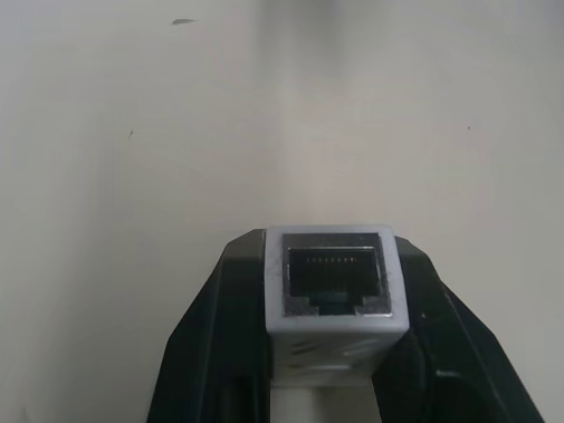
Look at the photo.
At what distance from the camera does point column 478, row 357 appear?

2.4 inches

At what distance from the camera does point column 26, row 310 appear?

3.8 inches

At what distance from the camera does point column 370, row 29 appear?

5.8 inches

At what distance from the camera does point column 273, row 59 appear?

5.5 inches

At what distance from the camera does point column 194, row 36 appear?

5.6 inches

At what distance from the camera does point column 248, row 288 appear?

2.7 inches

